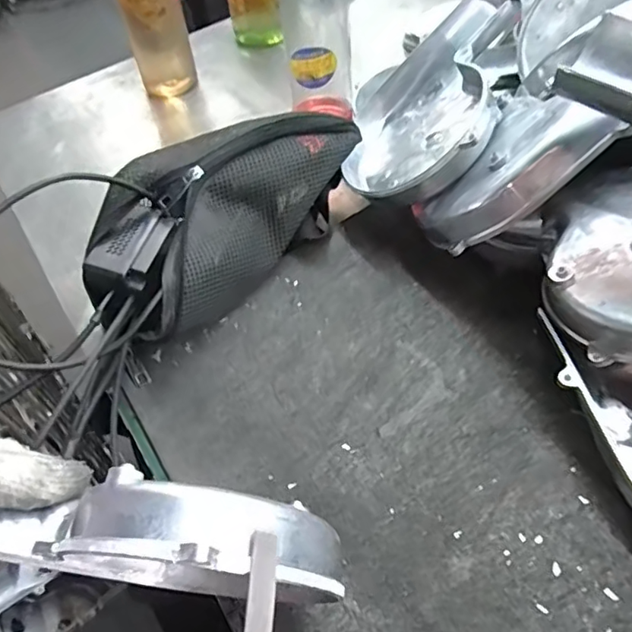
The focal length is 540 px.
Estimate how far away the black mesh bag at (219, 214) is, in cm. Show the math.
Opposite edges: (355, 123), (141, 337)
Real span ≈ 26.0 cm
Span in the image = sqrt((355 - 141)^2 + (337 - 123)^2) = 303 px
Depth = focal length * real span / span in the image = 540 * 26.0 / 303 = 46.3 cm
